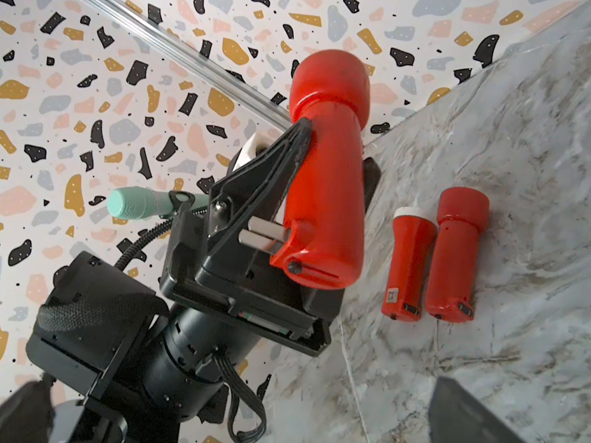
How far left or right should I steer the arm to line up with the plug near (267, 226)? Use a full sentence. Compared with the fingertips, the plug near (267, 226) sits off to the side by 12mm right.
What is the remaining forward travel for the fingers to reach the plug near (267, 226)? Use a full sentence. Along where the gripper points, the separation between its tips and the plug near (267, 226) is 85mm.
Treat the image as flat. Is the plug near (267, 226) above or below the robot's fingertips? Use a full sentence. In the image, the plug near (267, 226) is above the robot's fingertips.
